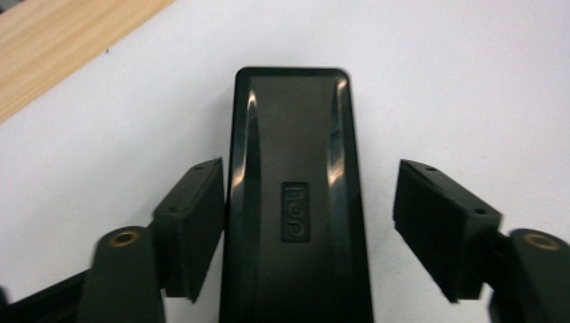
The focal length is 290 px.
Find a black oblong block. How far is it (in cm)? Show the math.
Position in the image: (296, 202)
Edges: (229, 195), (359, 195)
Size in pixels = 359 - 229 = 130 px
Real size ≈ 4.7 cm
Distance = focal length · real size / size in pixels = 290 · 4.7 / 130 = 10.5 cm
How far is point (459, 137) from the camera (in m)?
0.151
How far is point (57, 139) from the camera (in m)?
0.145
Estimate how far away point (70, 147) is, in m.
0.144
